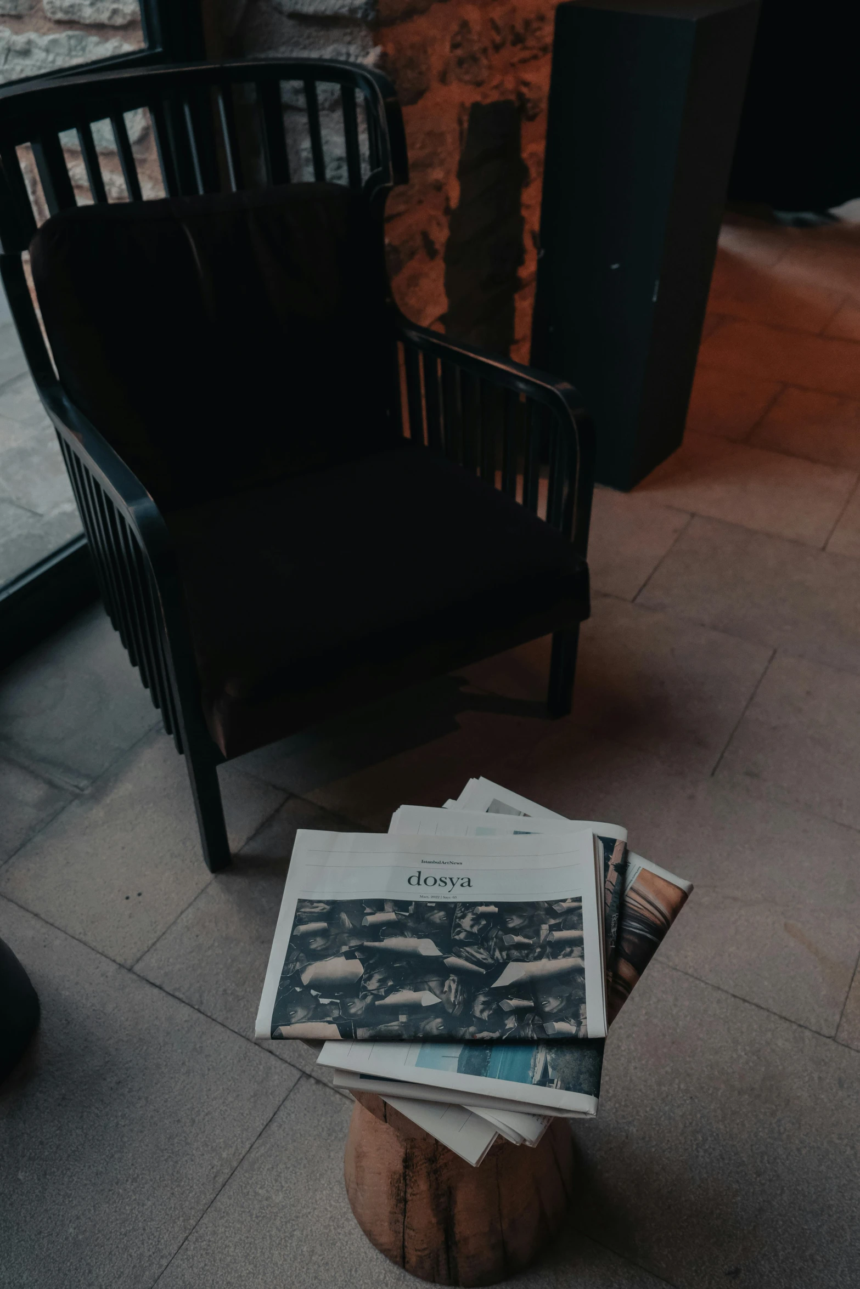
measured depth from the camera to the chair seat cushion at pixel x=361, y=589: 1.90 m
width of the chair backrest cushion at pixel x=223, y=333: 0.54 m
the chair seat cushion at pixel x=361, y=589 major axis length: 0.53 m
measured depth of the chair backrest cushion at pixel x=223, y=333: 2.10 m
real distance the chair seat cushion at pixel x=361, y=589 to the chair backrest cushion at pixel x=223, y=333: 0.49 m
